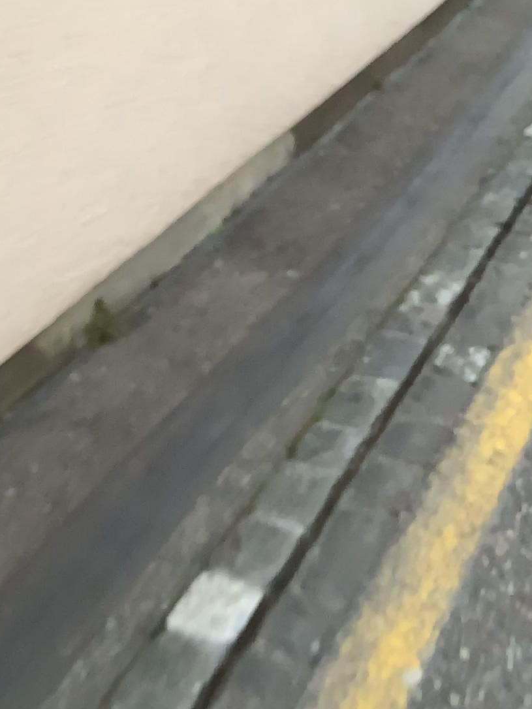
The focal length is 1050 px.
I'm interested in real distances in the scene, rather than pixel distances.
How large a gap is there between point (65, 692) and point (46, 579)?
25 cm

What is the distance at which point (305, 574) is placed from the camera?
1.89 meters

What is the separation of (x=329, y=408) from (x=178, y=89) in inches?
39.9

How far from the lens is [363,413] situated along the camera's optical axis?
223 cm

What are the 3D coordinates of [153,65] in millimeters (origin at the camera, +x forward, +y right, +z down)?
(2602, -283, -732)

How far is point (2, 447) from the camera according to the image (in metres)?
2.19

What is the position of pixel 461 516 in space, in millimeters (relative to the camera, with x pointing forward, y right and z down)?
(1962, 352, 289)

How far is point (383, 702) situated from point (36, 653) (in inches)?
21.7

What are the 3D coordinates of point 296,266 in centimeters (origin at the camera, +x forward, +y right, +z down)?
(276, 8, -23)

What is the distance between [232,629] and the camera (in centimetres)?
176

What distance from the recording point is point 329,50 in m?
3.57

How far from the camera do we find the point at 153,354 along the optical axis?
2.45 meters

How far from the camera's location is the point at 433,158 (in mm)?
3345

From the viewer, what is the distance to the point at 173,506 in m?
2.01

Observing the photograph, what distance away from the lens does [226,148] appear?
9.91 ft
